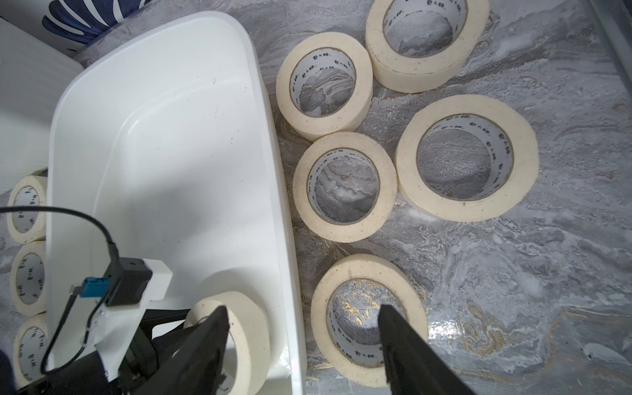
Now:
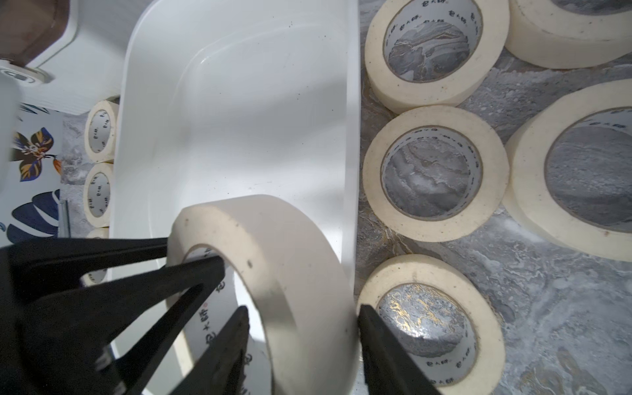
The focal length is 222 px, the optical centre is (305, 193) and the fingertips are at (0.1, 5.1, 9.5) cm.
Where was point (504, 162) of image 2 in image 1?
[391, 166]
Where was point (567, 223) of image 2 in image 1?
[440, 202]
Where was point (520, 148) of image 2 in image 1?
[399, 154]
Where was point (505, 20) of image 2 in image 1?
[369, 66]
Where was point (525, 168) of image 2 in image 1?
[405, 168]
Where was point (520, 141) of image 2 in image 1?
[397, 149]
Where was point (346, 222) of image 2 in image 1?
[279, 246]
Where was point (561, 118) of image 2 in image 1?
[418, 128]
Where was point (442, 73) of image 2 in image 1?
[339, 106]
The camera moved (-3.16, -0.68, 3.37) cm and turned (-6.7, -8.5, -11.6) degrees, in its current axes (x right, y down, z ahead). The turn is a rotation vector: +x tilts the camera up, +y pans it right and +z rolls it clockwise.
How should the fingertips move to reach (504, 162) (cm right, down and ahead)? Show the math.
Match in image 1: (391, 166)
Lens distortion: small
With the camera's turn undone = (391, 166) rotated by (6.7, 8.5, 11.6) degrees = (440, 159)
Disparity in x = 440 - 504 = -64 px
Pixels from centre = 440 - 305 = 135 px
Depth = (focal length * move right - pixels from centre * move ahead) / disparity = (222 * (-3.16) - 135 * 3.37) / (-64) = (-701.52 - 454.95) / (-64) = -1156.47 / (-64) = 18.1 cm
Right of the camera = (x - centre x) * depth / focal length = (504 - 305) * 18.1 / 222 = 16.2 cm
Down from the camera = (y - centre y) * depth / focal length = (162 - 193) * 18.1 / 222 = -2.5 cm
Offset = (right, down, depth) - fingertips = (16.2, -2.5, 18.1) - (0.1, 5.1, 9.5) = (16.1, -7.6, 8.6) cm
Would closing now pinch that exact spot? no
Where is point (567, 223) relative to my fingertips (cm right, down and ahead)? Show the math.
Match in image 1: (440, 202)
Lens distortion: small
With the camera's turn undone = (440, 202) rotated by (6.7, 8.5, 11.6) degrees = (486, 209)
Disparity in x = 486 - 567 = -81 px
Pixels from centre = 486 - 305 = 181 px
Depth = (focal length * move right - pixels from centre * move ahead) / disparity = (222 * (-3.16) - 181 * 3.37) / (-81) = (-701.52 - 609.97) / (-81) = -1311.49 / (-81) = 16.2 cm
Right of the camera = (x - centre x) * depth / focal length = (567 - 305) * 16.2 / 222 = 19.1 cm
Down from the camera = (y - centre y) * depth / focal length = (223 - 193) * 16.2 / 222 = 2.2 cm
Offset = (right, down, depth) - fingertips = (19.1, 2.2, 16.2) - (0.1, 5.1, 9.5) = (19.0, -2.9, 6.7) cm
Would closing now pinch that exact spot? no
